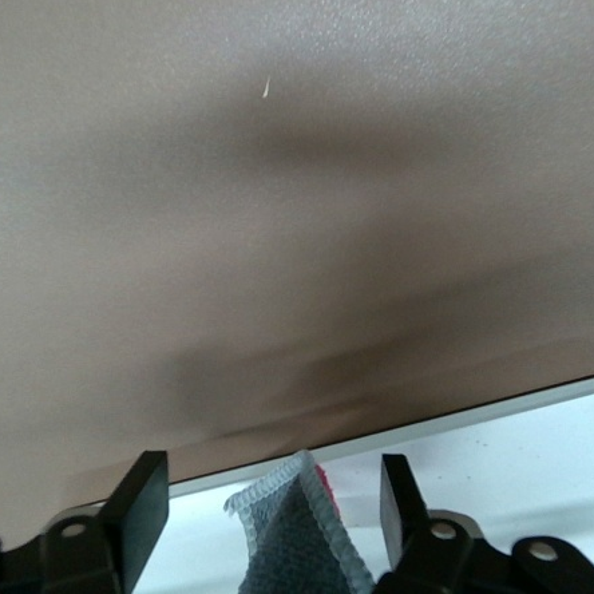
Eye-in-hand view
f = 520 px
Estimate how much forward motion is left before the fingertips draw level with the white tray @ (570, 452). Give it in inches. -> Roughly 0.5 in
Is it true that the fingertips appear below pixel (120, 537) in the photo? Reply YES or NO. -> NO
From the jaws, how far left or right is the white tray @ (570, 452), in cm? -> Right by 10.0 cm
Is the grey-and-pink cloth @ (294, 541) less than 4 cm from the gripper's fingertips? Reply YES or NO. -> YES
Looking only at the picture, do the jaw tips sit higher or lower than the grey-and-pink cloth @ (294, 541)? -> Higher
